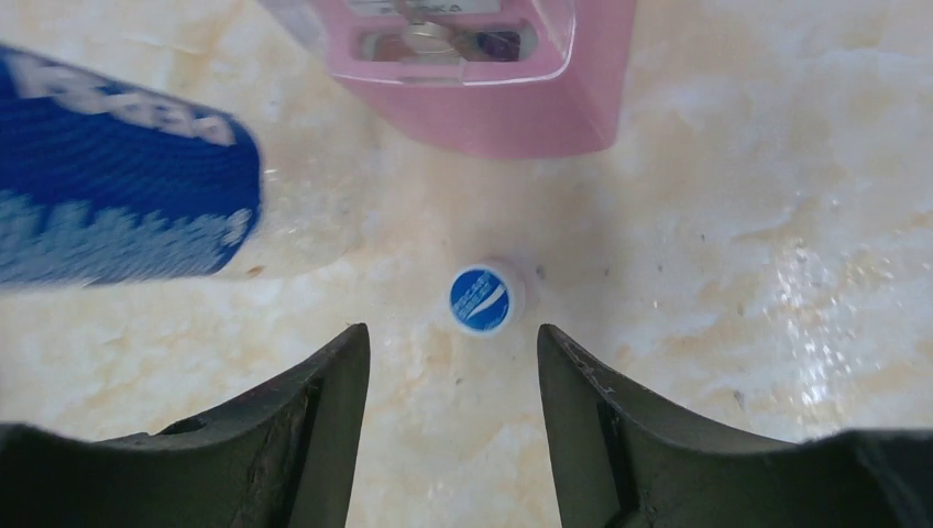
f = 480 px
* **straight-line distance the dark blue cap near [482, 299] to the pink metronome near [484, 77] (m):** 0.09
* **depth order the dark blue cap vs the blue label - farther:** dark blue cap
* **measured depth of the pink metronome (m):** 0.13
